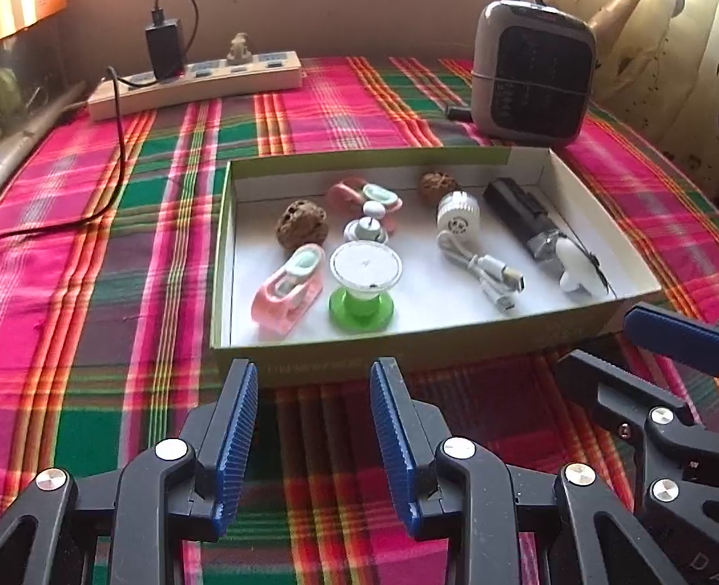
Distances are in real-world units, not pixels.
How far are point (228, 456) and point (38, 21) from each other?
592mm

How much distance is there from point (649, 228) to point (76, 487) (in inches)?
15.51

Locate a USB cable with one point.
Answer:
(492,276)

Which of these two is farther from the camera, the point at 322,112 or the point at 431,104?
the point at 431,104

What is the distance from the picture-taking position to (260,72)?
0.39m

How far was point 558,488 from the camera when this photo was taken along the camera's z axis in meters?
0.07

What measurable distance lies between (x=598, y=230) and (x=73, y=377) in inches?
12.92

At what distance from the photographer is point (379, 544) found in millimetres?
141

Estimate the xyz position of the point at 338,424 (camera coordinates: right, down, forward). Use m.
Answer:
(-0.008, 0.058, 0.174)

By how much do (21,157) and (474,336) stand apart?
49.8cm

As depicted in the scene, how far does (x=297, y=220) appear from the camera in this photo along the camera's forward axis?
0.22 meters

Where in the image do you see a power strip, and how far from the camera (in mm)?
(196, 82), 380 mm

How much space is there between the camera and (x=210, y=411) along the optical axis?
0.09 metres

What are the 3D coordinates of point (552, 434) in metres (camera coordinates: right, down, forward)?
(0.094, 0.068, 0.174)

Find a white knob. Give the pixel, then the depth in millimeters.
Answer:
(365, 230), 227 millimeters

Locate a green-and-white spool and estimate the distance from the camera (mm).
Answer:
(363,282), 183 mm

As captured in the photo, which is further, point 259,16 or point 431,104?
point 259,16

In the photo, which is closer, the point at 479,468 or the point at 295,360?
the point at 479,468

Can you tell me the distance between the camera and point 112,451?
0.15 m

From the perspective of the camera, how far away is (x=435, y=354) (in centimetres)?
18.1

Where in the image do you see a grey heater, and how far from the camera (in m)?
[535,80], 0.302 m

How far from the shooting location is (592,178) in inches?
12.85
